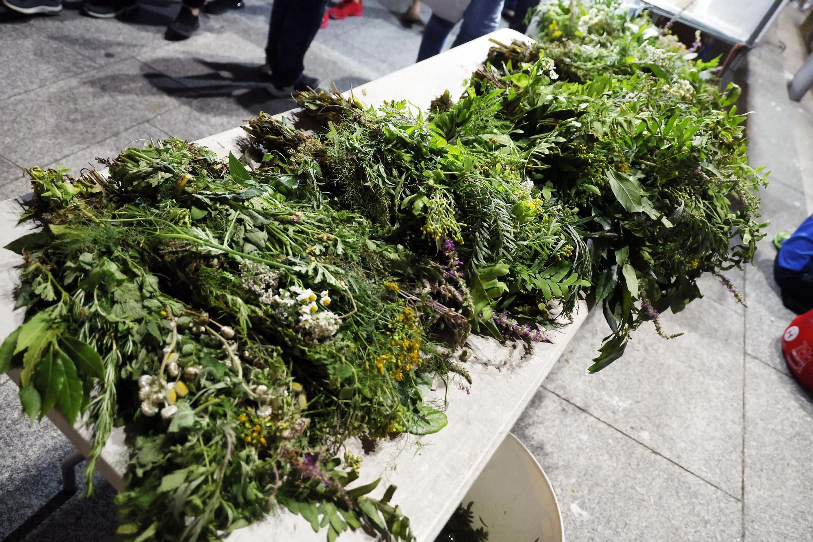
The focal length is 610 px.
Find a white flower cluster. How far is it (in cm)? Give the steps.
Location: (307, 311)
Edge pixels: (279, 293), (337, 330)
Size in pixels = sqrt((337 - 279)^2 + (330 - 293)^2) = 69 px
True size: about 8.9 cm
Distance from the camera = focal length * true size / size in pixels = 610 * 8.9 / 69 = 78.7 cm
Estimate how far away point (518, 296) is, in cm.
100.7
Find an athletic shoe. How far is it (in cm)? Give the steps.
Location: (294, 87)
Edge pixels: (269, 92), (318, 81)
Size in pixels = sqrt((318 - 269)^2 + (92 - 81)^2) = 50 px
True size: about 18.4 cm
Distance from the camera = focal length * true size / size in pixels = 610 * 18.4 / 50 = 224.5 cm
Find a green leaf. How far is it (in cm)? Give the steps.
Location: (48, 380)
Edge pixels: (40, 418), (51, 350)
Size in pixels = sqrt((51 - 40)^2 + (418 - 350)^2) = 69 px
True size: about 7.8 cm
Distance from the camera = focal length * true size / size in pixels = 610 * 7.8 / 69 = 69.0 cm
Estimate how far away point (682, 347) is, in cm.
180.8
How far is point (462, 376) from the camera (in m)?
0.893
